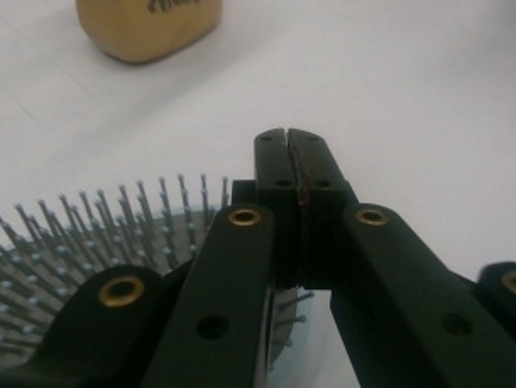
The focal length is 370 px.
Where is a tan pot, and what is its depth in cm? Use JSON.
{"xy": [144, 14], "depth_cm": 18.6}
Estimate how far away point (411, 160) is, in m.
0.168
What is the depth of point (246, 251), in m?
0.069
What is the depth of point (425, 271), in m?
0.063
